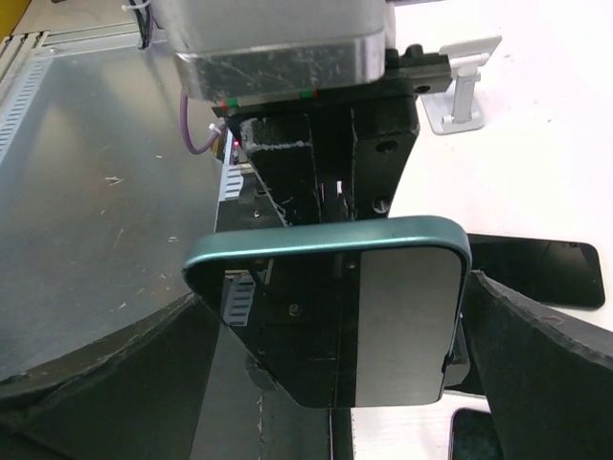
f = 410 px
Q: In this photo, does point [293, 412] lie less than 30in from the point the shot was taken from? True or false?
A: true
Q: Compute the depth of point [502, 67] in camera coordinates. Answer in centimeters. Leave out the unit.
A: 55.8
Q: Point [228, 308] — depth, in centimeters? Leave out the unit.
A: 12.1
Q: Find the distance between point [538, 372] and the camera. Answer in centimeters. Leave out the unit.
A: 8.0
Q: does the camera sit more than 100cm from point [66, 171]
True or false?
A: false
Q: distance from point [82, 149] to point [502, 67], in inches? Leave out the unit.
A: 23.9
